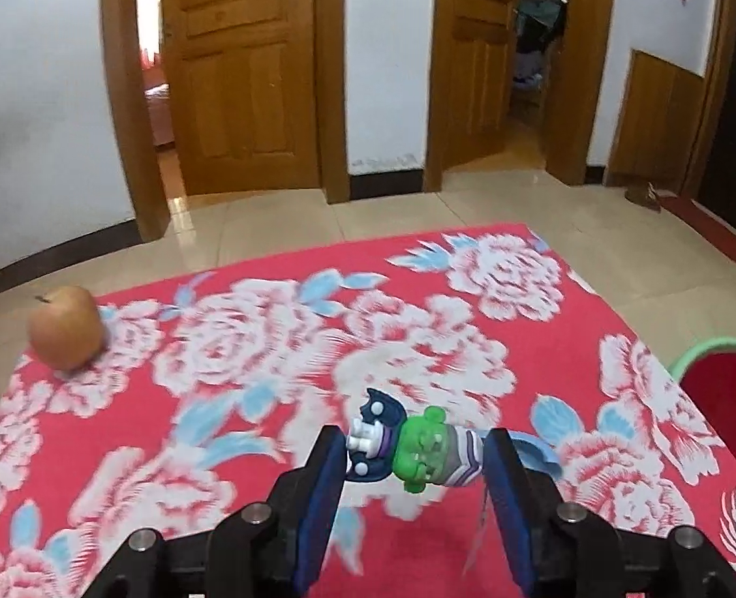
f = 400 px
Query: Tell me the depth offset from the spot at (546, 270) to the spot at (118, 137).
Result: 100 cm.
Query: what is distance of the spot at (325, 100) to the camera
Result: 153 cm.
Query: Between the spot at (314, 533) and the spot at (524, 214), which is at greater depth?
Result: The spot at (524, 214).
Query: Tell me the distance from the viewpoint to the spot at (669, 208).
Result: 187 cm.
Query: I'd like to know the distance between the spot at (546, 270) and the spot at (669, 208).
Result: 229 cm.
